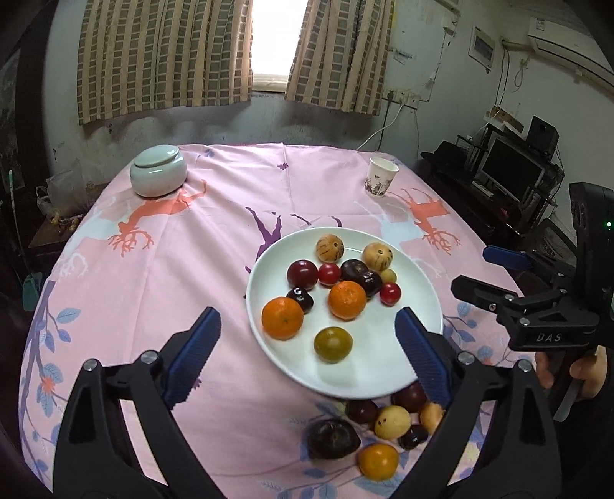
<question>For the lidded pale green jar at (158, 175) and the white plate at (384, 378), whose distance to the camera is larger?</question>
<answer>lidded pale green jar</answer>
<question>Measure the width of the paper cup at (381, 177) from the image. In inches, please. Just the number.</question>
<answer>2.3</answer>
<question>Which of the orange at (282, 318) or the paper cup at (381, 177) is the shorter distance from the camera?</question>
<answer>orange</answer>
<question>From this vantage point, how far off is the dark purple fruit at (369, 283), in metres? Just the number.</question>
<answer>0.291</answer>
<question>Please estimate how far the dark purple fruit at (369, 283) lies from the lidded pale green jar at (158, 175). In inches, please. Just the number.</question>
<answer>17.2</answer>
